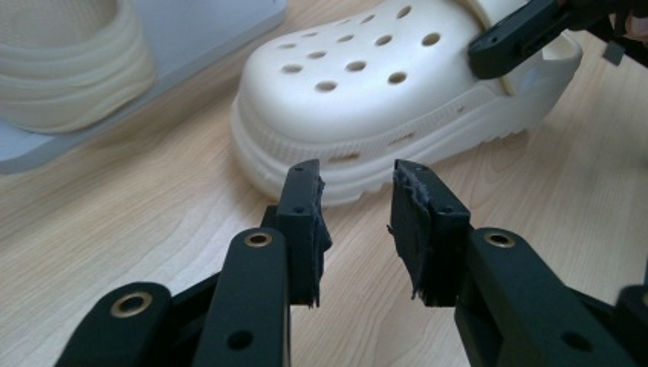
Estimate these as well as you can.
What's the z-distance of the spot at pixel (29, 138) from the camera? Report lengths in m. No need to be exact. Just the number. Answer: 0.18
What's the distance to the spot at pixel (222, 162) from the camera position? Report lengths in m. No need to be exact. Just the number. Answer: 0.21
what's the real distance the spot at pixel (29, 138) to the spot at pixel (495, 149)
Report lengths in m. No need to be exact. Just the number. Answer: 0.31
